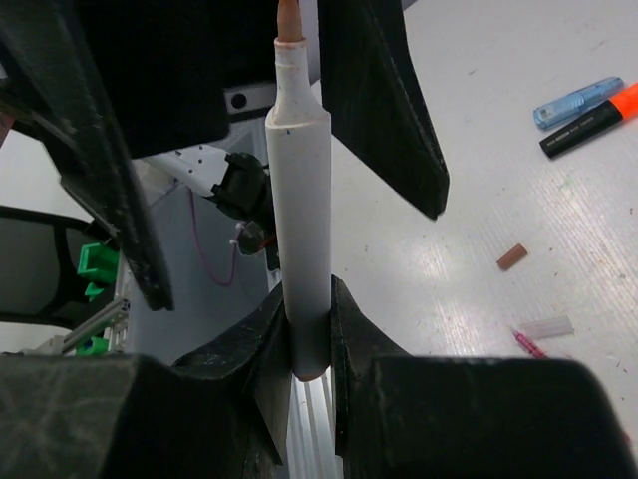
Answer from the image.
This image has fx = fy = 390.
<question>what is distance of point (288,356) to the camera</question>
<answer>Approximately 0.115 meters.</answer>
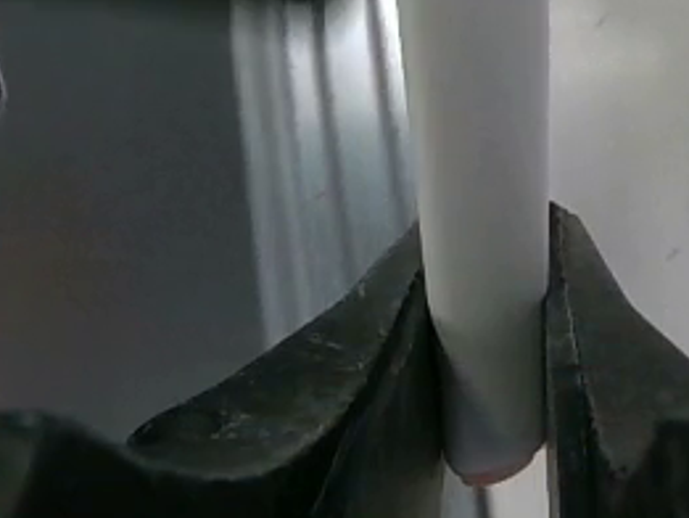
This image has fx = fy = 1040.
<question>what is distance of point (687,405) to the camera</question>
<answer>Approximately 0.078 meters.</answer>
